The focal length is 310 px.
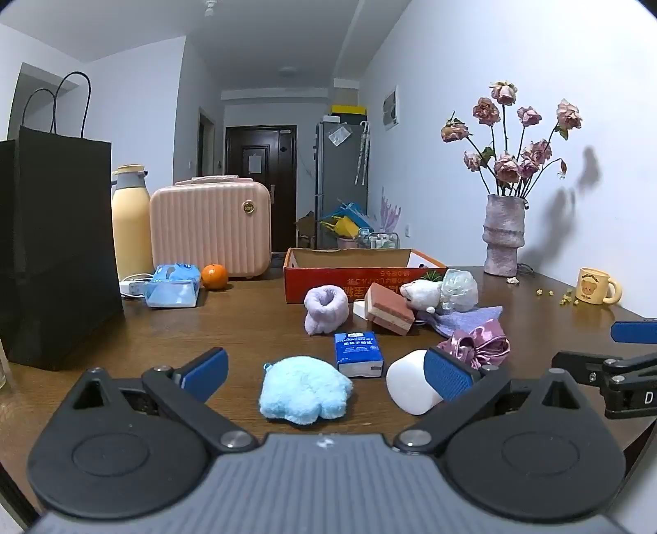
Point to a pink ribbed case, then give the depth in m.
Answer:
(210, 228), 0.687 m

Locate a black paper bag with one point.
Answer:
[58, 247]

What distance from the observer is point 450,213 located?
1.551 meters

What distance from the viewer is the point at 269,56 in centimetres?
299.7

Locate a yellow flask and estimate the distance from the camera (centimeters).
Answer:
[130, 222], 65.5 centimeters

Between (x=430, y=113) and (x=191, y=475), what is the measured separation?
6.615 ft

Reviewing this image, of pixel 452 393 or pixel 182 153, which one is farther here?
pixel 182 153

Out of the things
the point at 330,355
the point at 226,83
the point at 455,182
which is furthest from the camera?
the point at 226,83

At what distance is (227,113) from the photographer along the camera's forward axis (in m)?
4.355

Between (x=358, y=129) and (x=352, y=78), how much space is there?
1016mm

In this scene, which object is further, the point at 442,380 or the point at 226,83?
the point at 226,83

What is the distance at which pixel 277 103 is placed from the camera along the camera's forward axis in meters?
4.410

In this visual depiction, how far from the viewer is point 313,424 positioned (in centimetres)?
26.4

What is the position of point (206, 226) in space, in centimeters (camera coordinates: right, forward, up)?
(-28.7, 68.4, 11.3)

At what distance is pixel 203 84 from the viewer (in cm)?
306.7

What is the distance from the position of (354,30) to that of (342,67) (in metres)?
0.928

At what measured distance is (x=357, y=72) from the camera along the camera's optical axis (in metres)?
3.223

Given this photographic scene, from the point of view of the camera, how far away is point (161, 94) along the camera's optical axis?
2.311 metres

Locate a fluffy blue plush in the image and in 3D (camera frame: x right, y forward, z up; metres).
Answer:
(304, 390), at (-0.021, 0.269, -0.107)

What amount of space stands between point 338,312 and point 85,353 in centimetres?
39.3

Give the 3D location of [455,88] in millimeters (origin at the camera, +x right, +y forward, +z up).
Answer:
(676, 1301, 979)
